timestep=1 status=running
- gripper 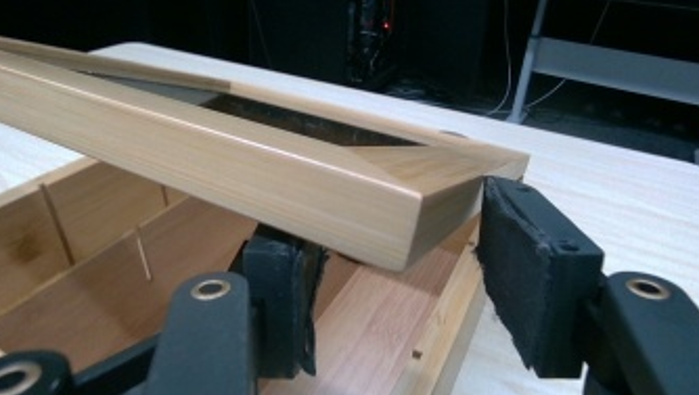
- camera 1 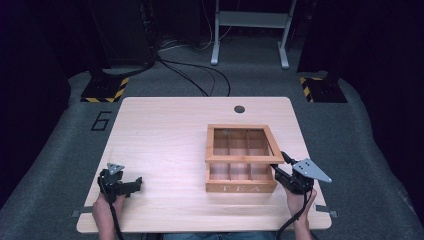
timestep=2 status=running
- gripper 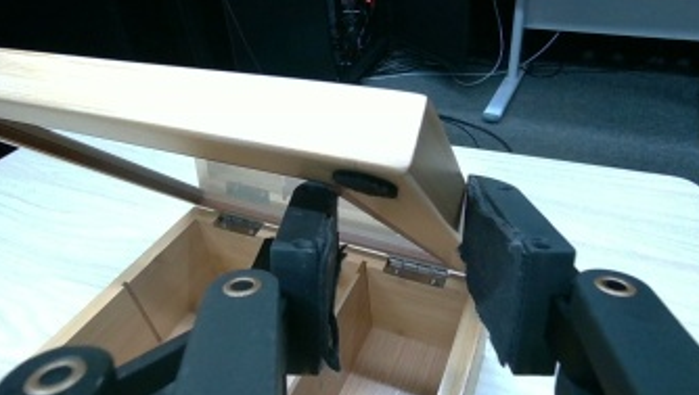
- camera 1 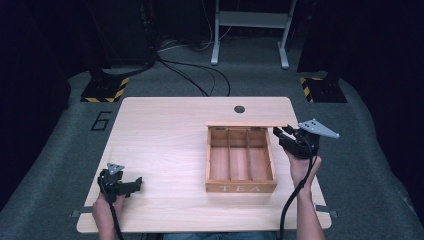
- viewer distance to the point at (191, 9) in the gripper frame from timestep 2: 1.565 m
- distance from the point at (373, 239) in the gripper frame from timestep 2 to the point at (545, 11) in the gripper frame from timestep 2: 1.867 m
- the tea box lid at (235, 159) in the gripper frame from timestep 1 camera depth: 0.083 m
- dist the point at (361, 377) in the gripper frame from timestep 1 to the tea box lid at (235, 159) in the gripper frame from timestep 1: 0.182 m
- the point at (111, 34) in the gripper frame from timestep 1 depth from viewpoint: 1.585 m
